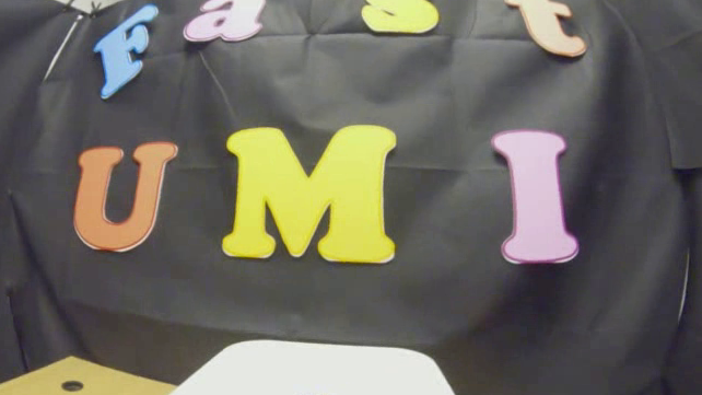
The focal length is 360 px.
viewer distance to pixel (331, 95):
0.722 m
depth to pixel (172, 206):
0.701 m
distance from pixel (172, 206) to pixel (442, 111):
0.620 m
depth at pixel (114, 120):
0.747 m
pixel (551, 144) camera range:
0.633 m
